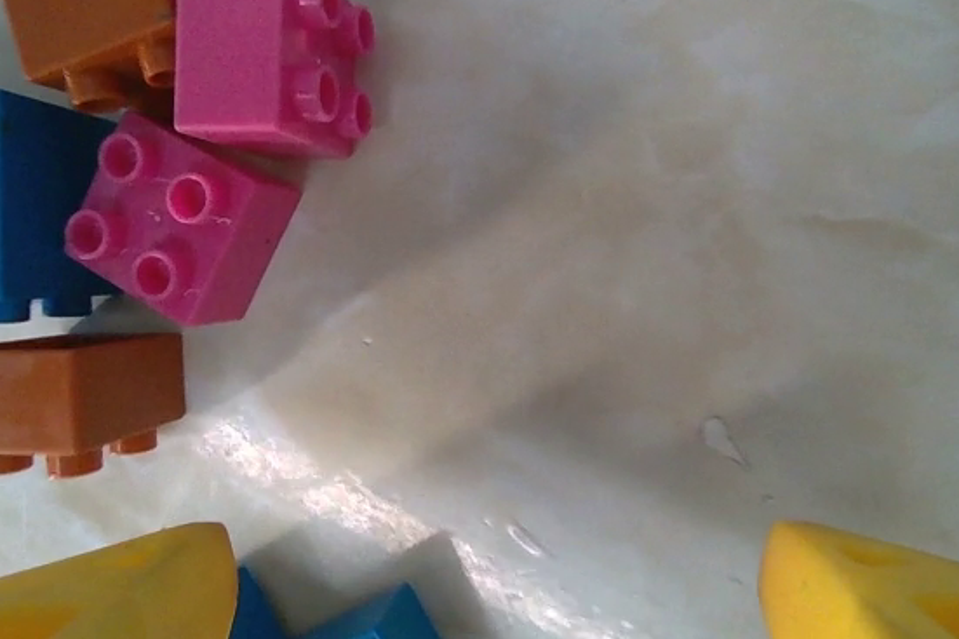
Prompt: Relative to the hand, does the pink brick at (272, 39) fall on the left or right?
Response: left

Prompt: How much should the claw move across and up or down to aim at the orange brick at (89, 7)? In centimetres, please.
Response: left: 7.1, up: 6.7

Prompt: if the hand moves 8.5 cm straight ahead, does it still fall short of the orange brick at (89, 7)
Yes or no?
Response: No

Prompt: the depth at the pink brick at (272, 39)? In centimetres, please. Just the number.
Response: 11.1

Prompt: In the gripper frame, how far must I translate up or down so I'm aligned with the pink brick at (272, 39)? In centimetres, please.
Response: up: 6.2

